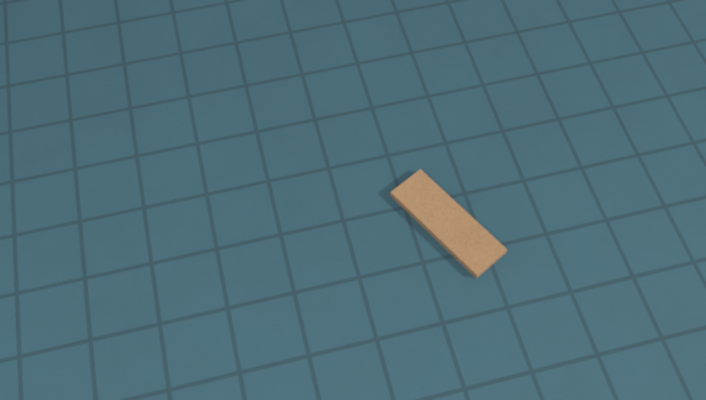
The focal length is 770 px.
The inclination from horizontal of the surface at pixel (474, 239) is 0 deg.
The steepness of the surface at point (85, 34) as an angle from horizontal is 0 deg.
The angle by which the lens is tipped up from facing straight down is 30 deg.
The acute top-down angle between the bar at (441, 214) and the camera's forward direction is 41 deg.
